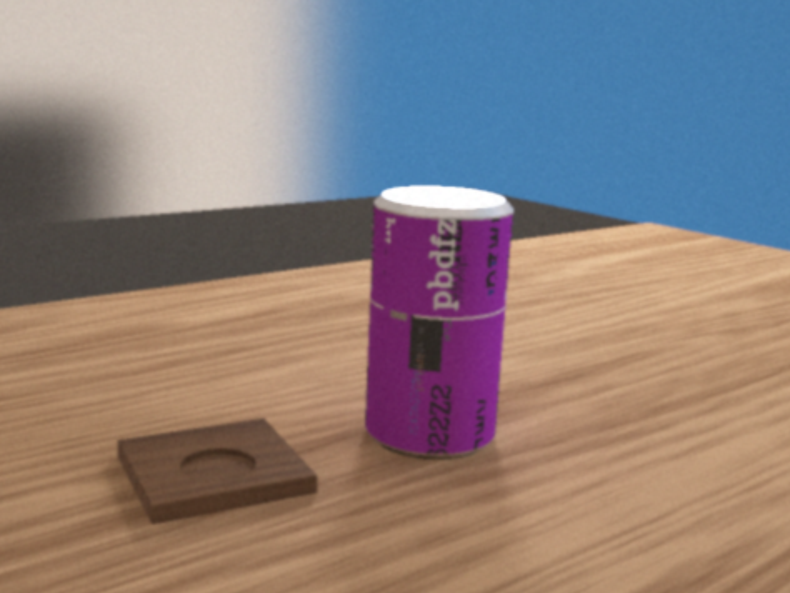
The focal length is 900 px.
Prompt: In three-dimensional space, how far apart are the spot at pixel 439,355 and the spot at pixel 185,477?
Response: About 124 mm.

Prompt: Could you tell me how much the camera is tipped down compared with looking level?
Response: About 15 deg.

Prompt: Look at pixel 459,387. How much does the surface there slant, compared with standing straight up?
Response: About 0 deg.

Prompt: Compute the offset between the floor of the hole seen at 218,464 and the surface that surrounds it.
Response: About 3 mm.

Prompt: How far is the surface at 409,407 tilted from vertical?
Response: About 0 deg.

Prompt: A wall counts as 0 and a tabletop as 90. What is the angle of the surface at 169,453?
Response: About 90 deg.

